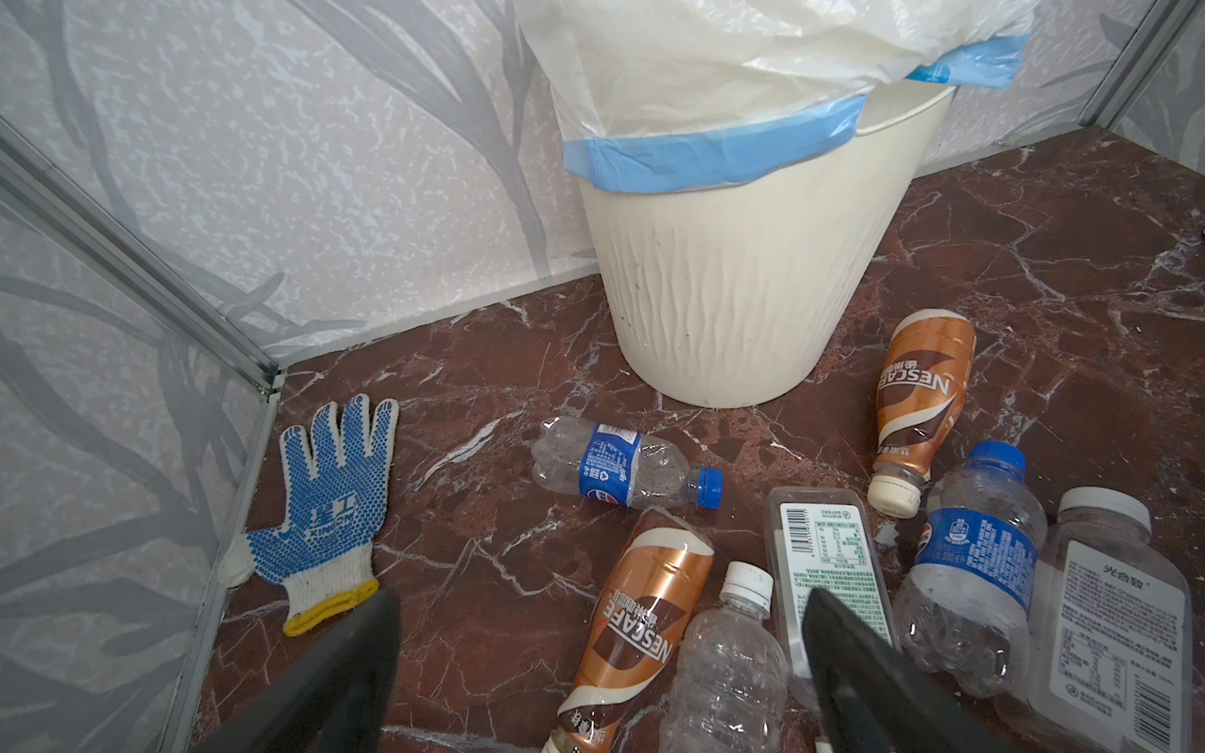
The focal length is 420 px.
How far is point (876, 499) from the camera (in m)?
0.321
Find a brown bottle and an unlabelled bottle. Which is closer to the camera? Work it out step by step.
Brown bottle: at (659, 576), depth ≈ 27.1 cm
Unlabelled bottle: at (730, 683), depth ≈ 24.0 cm
Depths: 24.0 < 27.1
Closer: unlabelled bottle
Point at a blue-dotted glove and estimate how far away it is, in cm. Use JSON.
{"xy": [311, 555], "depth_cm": 37.2}
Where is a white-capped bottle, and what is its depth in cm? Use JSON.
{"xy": [1102, 694], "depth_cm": 22.9}
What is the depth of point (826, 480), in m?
0.353
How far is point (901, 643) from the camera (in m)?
0.258
